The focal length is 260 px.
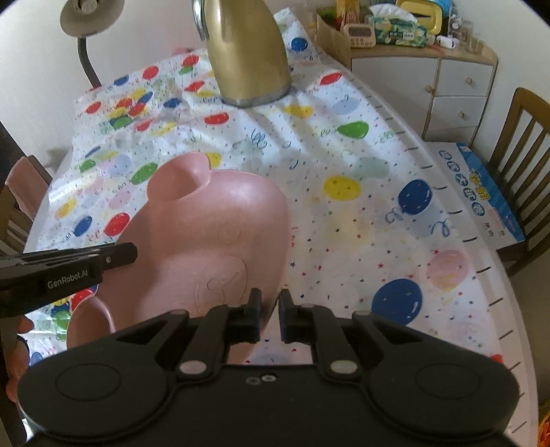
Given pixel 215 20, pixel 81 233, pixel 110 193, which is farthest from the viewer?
pixel 110 193

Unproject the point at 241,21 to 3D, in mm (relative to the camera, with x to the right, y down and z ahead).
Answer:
(-45, -336, 300)

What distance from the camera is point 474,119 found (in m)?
0.645

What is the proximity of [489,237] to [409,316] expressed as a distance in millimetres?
549

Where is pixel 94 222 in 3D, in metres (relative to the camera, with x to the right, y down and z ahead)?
(-0.286, -0.018, 0.347)

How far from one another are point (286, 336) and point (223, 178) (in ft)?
0.493

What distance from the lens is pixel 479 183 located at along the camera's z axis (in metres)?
0.585

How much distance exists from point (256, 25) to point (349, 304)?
423mm

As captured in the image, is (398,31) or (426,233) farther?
(398,31)

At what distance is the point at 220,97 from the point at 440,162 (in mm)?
657

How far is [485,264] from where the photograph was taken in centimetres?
20.3

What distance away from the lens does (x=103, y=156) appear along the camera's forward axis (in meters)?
0.439

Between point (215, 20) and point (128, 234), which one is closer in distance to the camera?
point (128, 234)

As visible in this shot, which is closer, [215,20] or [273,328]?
[273,328]

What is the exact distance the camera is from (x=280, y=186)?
0.309m

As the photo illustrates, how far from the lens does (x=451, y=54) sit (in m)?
0.461

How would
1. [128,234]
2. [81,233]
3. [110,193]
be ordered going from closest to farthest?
[128,234] < [81,233] < [110,193]

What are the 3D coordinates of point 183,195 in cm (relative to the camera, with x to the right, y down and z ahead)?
(-7.6, -3.4, 21.5)

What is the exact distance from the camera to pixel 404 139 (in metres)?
0.310

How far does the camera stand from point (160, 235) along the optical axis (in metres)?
0.203

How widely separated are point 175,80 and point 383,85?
53.5 cm

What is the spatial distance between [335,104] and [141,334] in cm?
42.4

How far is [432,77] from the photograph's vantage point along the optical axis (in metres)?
0.517
